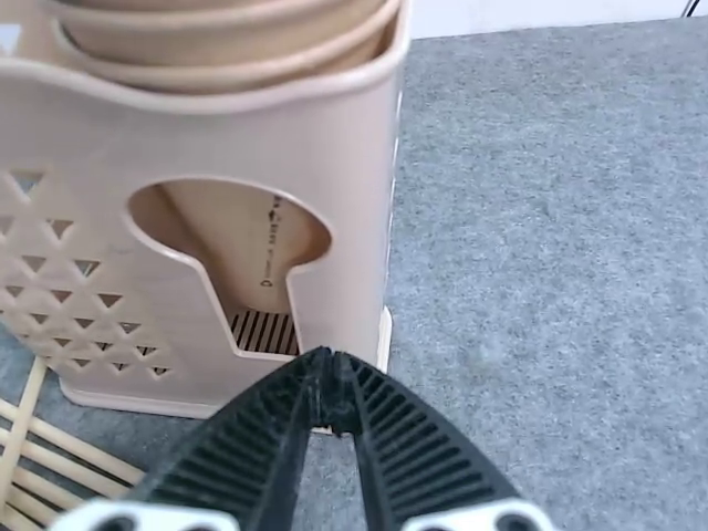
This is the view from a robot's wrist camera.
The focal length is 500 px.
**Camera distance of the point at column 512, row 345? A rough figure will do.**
~0.23m.

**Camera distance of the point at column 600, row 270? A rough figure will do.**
~0.26m.

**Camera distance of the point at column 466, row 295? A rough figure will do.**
~0.25m.

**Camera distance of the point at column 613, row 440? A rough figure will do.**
~0.20m.

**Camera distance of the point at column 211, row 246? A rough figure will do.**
~0.13m.

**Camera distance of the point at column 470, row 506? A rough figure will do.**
~0.08m.

